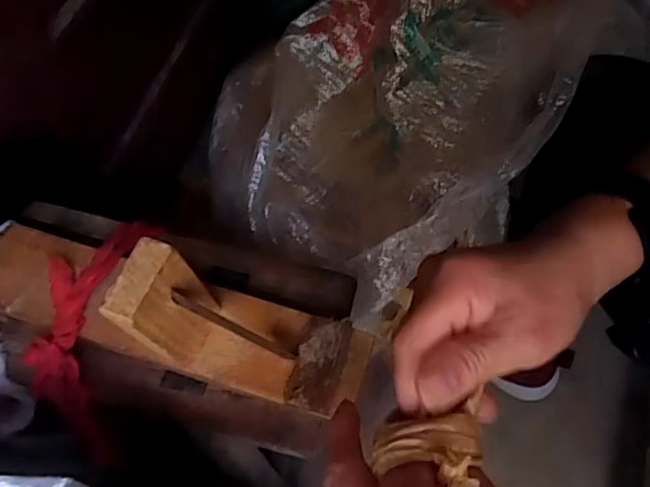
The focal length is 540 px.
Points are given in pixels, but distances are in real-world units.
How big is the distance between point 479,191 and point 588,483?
1.503ft

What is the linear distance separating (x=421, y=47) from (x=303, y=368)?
260mm

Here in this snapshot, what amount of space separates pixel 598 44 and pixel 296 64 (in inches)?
10.63

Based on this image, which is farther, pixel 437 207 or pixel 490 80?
pixel 490 80

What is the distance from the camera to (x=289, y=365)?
1.192 feet

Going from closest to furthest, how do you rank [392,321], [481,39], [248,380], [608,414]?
[248,380]
[481,39]
[392,321]
[608,414]

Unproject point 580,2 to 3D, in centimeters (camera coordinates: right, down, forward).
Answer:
(21.3, -20.0, 40.9)

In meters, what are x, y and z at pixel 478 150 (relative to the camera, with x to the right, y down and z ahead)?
(0.126, -0.076, 0.420)

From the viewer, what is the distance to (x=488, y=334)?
23.4 centimetres

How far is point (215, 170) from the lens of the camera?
606 mm

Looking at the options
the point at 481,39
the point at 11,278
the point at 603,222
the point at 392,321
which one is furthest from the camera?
the point at 392,321

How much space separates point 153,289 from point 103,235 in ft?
0.591

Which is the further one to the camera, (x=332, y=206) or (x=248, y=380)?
(x=332, y=206)

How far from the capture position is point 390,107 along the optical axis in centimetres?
43.0

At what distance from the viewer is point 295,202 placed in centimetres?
49.9

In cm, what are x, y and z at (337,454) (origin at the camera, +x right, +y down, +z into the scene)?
(0.6, 8.7, 23.7)

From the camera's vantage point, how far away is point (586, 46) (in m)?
0.422

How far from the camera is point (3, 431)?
17.84 inches

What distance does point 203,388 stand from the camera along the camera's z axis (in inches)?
14.83

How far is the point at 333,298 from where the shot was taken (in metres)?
0.405

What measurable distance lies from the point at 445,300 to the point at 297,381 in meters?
0.140

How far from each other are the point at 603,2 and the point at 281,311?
0.353 meters

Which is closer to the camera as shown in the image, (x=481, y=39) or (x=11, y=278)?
(x=11, y=278)
